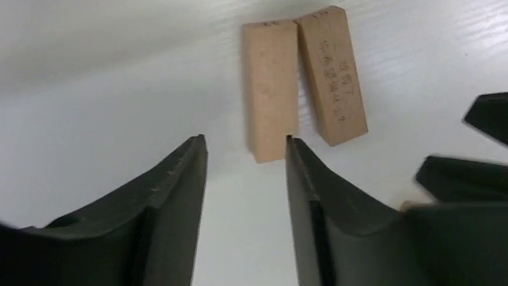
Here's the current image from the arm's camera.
Prompt: remaining fingertip advance to the tan block located at 324,36 (inches)? Tell me briefly.
Response: Estimated 2.8 in.

Prompt: Does the ray from the fingers go within 1 in of the tan block located at 324,36? (yes/no)
Response: no

